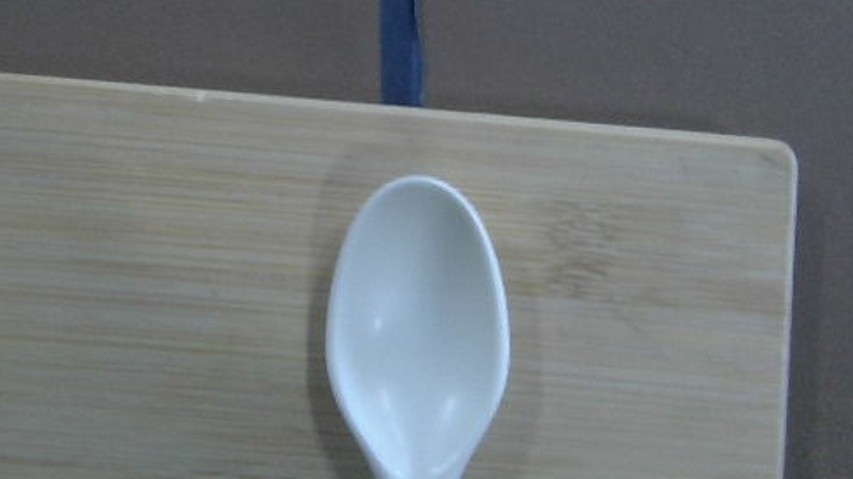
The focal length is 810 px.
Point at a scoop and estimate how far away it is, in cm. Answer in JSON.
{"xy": [418, 324], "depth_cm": 14.8}
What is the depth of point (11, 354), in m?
0.15
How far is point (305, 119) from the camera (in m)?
0.16
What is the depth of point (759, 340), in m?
0.16
